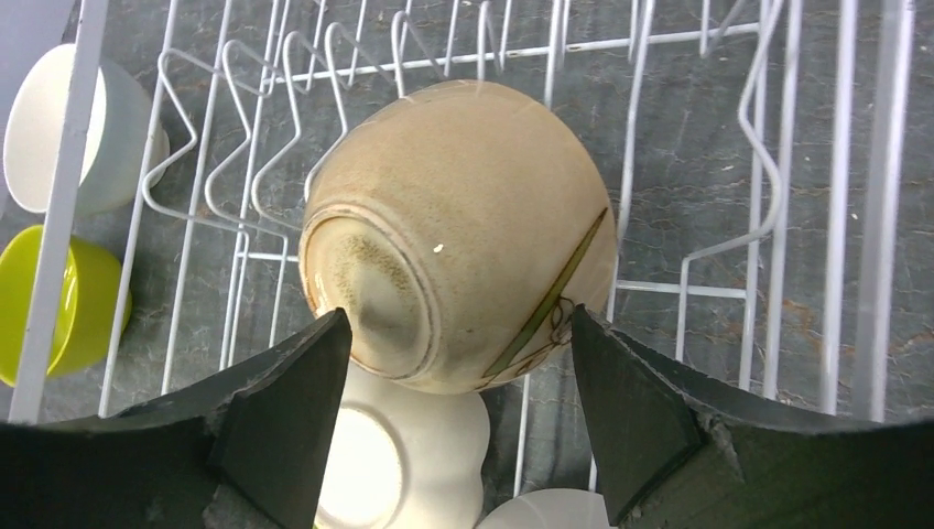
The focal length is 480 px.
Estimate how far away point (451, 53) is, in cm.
27.3
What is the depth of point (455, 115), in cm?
14.6
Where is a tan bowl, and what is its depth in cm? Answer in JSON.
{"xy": [458, 247], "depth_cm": 13.3}
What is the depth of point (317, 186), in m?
0.157
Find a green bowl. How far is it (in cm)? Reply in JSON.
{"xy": [91, 267], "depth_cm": 32.3}
